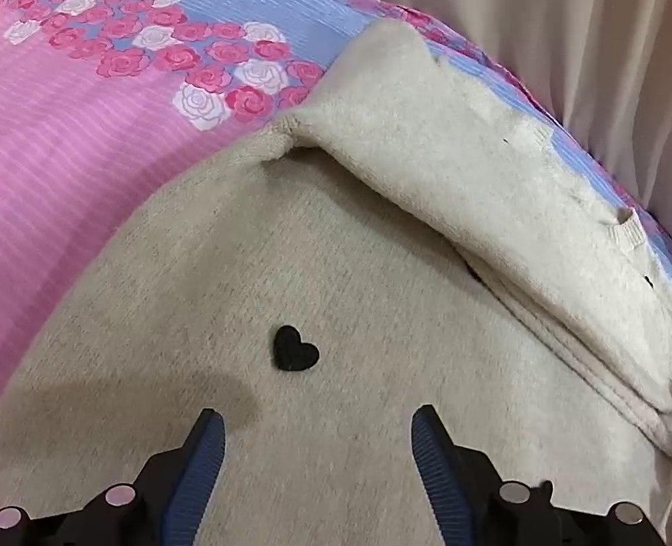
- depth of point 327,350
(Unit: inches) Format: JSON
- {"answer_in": 6.7}
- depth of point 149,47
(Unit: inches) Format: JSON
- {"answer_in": 9.0}
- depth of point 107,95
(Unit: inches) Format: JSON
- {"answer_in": 7.7}
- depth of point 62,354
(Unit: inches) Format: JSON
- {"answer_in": 4.9}
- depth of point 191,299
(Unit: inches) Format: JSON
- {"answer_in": 6.1}
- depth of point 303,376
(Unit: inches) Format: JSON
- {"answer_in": 6.3}
